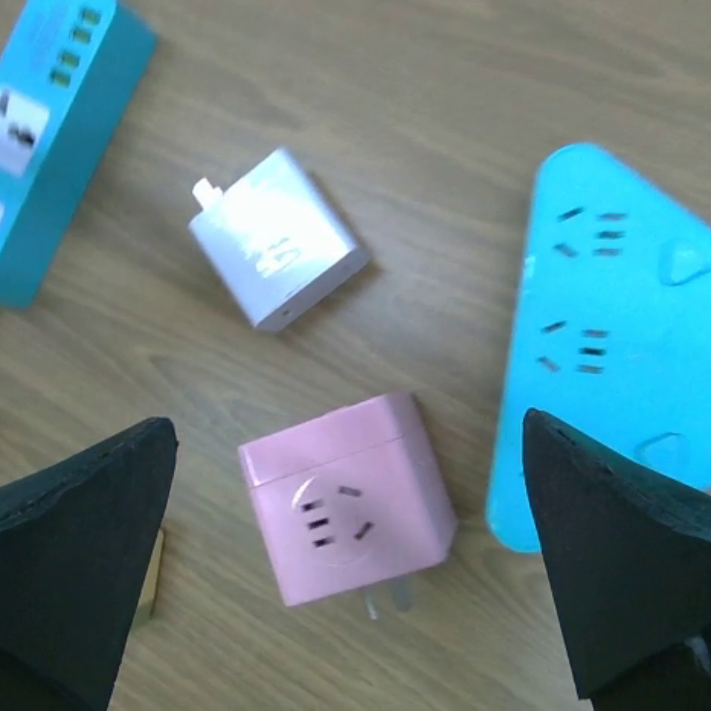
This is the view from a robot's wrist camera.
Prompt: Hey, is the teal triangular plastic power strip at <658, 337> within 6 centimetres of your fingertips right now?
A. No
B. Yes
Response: A

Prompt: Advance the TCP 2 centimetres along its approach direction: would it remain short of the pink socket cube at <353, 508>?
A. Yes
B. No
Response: B

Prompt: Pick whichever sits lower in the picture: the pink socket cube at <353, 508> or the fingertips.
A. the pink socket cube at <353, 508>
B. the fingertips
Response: A

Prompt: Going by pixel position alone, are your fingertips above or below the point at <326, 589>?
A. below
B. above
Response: B

